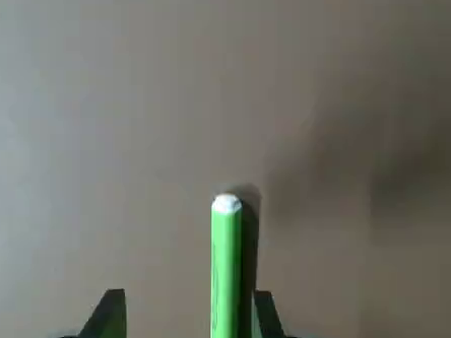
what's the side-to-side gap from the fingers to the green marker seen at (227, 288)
right by 17mm
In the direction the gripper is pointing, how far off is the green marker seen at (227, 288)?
54mm
